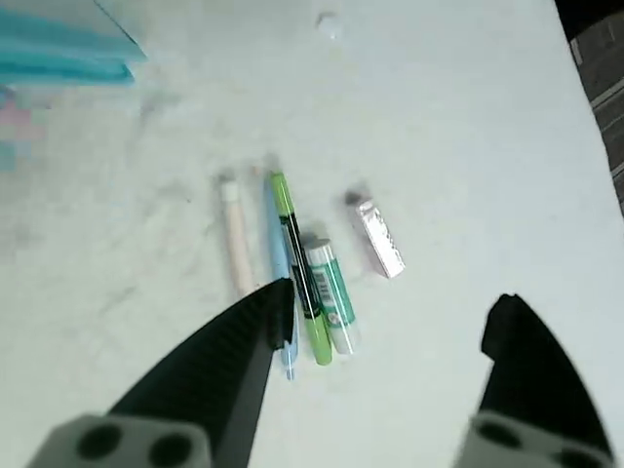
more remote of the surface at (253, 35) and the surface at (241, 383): the surface at (253, 35)
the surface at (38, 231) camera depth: 25 cm
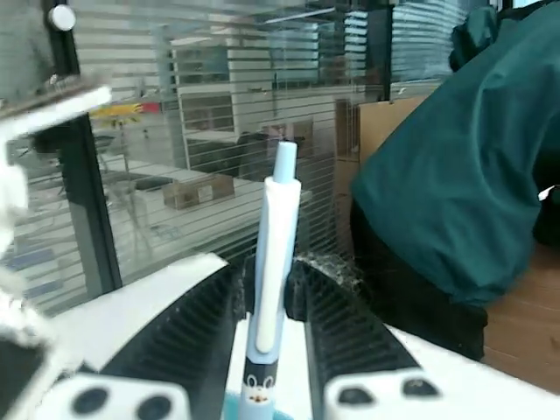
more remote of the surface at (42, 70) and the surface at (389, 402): the surface at (42, 70)
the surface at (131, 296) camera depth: 66 cm
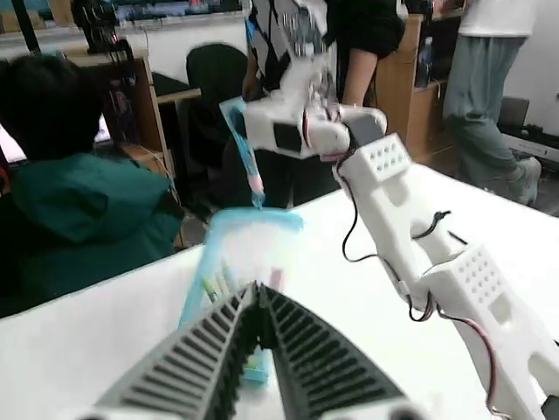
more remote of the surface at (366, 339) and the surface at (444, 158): the surface at (444, 158)
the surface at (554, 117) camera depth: 205 cm
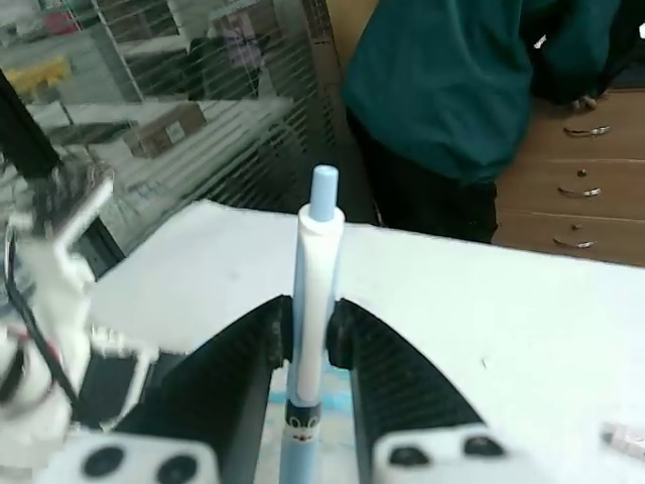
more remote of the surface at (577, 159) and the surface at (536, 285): the surface at (577, 159)
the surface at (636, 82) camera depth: 81 cm
